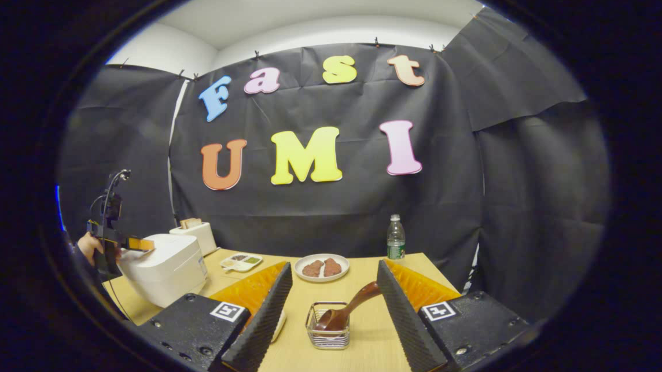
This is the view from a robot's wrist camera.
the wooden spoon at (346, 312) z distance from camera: 25.9 centimeters
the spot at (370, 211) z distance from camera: 82.9 centimeters
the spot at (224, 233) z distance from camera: 88.2 centimeters
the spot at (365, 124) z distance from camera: 86.6 centimeters
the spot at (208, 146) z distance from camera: 91.3 centimeters
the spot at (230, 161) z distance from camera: 90.7 centimeters
